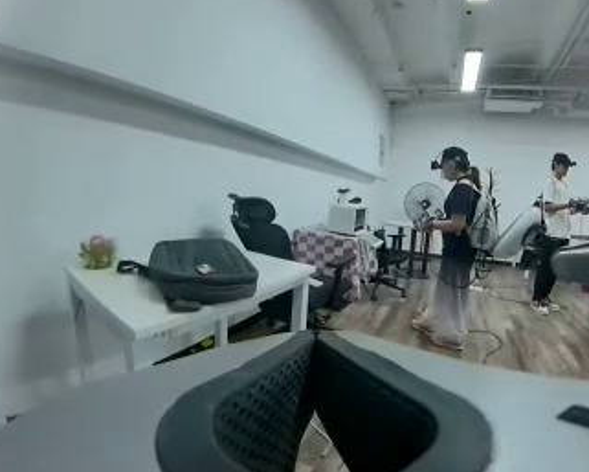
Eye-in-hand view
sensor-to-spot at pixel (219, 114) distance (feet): 4.7
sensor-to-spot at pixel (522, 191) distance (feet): 12.4
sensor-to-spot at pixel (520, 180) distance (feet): 12.4
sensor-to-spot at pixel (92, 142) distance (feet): 3.3
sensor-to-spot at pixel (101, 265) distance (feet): 2.9
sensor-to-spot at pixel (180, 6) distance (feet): 3.4
